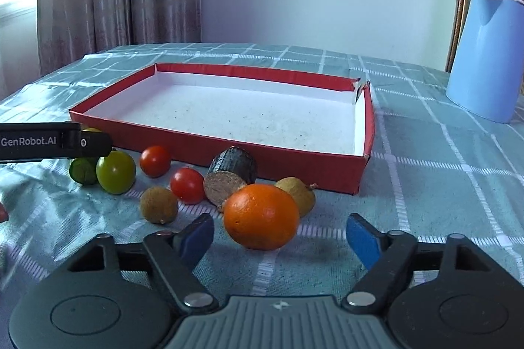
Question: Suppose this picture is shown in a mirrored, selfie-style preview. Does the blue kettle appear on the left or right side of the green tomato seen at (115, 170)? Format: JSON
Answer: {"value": "left"}

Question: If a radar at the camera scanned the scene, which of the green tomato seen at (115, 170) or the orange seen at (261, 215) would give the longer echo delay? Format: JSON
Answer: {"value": "the green tomato"}

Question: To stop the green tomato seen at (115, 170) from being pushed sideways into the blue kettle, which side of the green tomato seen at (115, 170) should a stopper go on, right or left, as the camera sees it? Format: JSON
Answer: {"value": "right"}

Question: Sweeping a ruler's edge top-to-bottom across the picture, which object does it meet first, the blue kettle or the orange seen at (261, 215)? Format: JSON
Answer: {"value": "the blue kettle"}

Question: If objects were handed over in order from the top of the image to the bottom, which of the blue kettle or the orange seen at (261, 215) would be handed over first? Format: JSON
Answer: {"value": "the blue kettle"}

